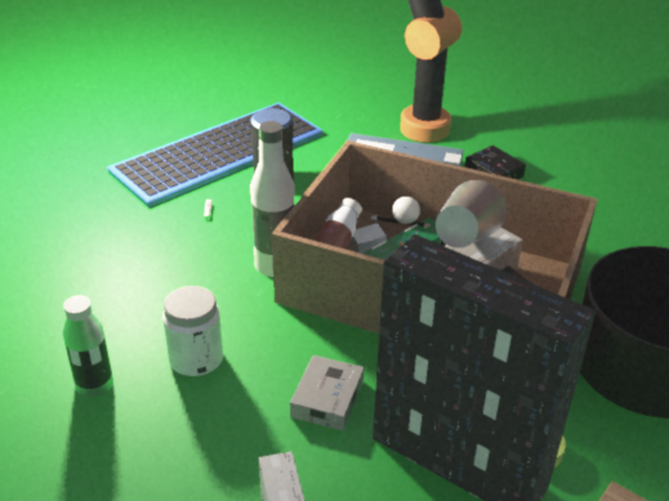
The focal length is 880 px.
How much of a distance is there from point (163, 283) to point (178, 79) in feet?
2.060

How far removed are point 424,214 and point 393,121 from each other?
0.331m

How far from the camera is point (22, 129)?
158.8 cm

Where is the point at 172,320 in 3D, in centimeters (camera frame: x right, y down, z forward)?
(-19.5, 8.4, 106.3)

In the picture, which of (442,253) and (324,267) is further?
(324,267)

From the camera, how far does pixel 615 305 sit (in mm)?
1210

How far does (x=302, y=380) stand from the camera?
3.539 ft

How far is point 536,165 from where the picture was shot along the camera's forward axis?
152.1 cm

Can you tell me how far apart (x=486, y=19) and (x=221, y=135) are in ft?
2.553

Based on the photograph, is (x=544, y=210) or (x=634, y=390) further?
(x=544, y=210)

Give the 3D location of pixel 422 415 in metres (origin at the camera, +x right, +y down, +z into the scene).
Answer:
(0.096, 0.180, 0.962)

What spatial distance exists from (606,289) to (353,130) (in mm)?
601

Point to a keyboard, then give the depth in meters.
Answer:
[199,159], 1.488 meters

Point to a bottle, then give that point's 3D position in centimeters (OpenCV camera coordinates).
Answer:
[270, 195], at (-8.7, -7.5, 118.8)

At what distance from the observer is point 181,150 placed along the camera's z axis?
151.4cm

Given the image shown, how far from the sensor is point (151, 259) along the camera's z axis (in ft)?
4.270

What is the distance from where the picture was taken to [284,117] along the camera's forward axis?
1392 millimetres

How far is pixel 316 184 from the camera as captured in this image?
124.8cm

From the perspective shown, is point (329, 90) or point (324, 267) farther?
point (329, 90)

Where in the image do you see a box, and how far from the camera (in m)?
[495, 162], 1.476 m
